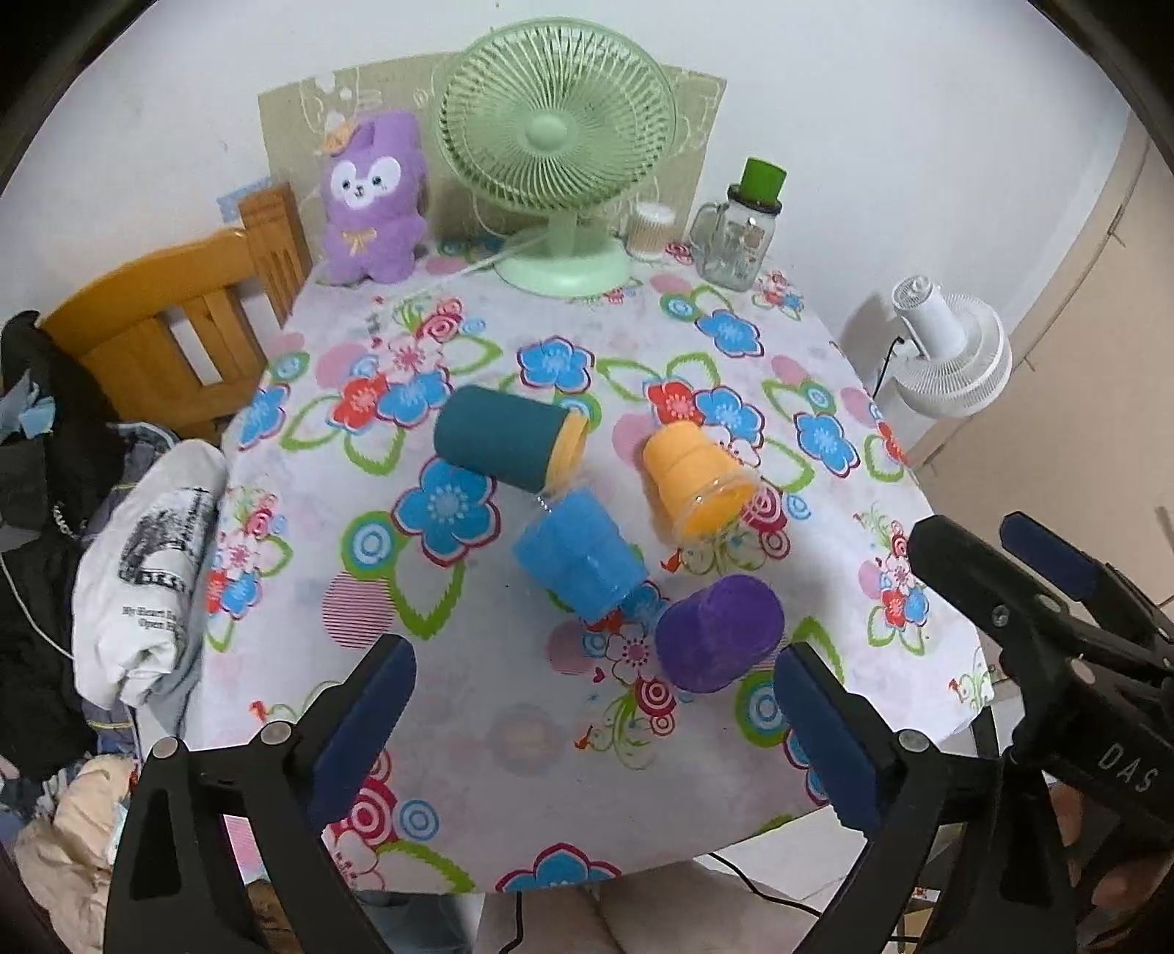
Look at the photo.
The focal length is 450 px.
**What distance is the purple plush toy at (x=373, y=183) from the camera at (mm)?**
365 mm

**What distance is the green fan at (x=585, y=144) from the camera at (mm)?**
284 mm

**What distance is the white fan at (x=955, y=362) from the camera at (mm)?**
595 mm

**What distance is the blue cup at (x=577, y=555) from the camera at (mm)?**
263 mm

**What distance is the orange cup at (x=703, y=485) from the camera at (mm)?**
294 mm

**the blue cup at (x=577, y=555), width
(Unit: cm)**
7.0 cm

